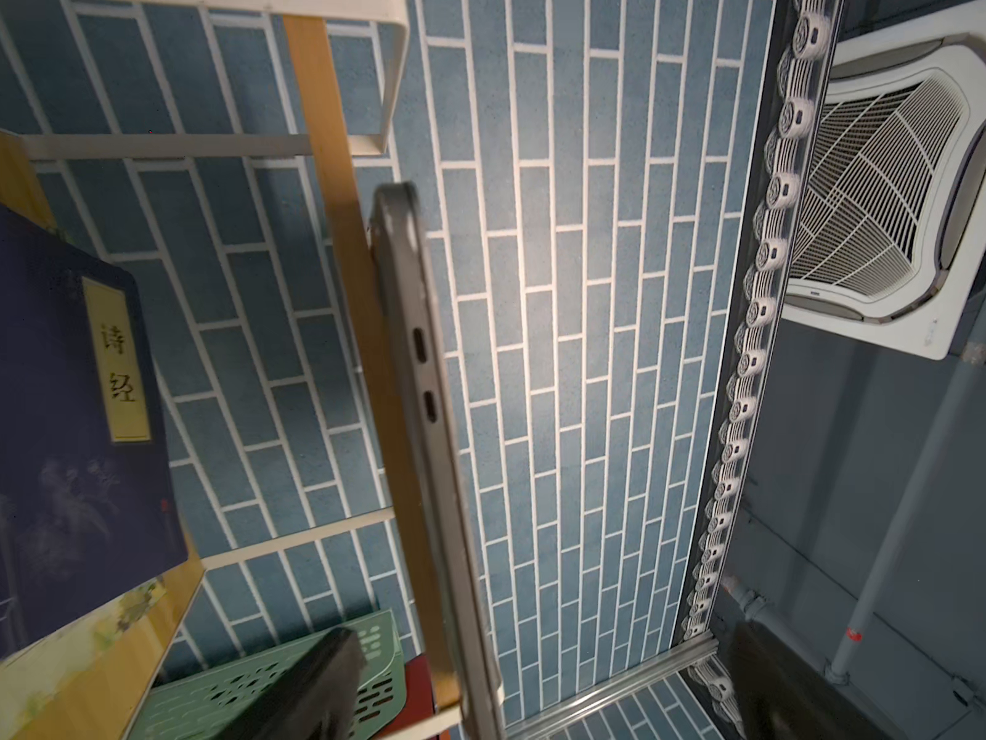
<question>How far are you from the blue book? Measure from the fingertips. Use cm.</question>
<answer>25.6</answer>
